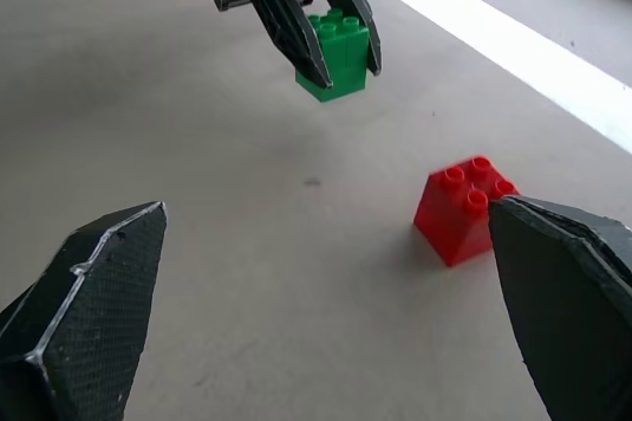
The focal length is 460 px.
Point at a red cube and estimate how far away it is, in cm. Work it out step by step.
Location: (458, 192)
Edge pixels: (427, 238), (502, 177)
Size in the image = sqrt((502 - 427)^2 + (238 - 177)^2) = 97 px
Real size ≈ 4.5 cm
Distance from the camera = focal length * real size / size in the image = 460 * 4.5 / 97 = 21.3 cm
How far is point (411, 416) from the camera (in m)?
0.170
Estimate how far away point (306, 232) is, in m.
0.226
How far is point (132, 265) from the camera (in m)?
0.083
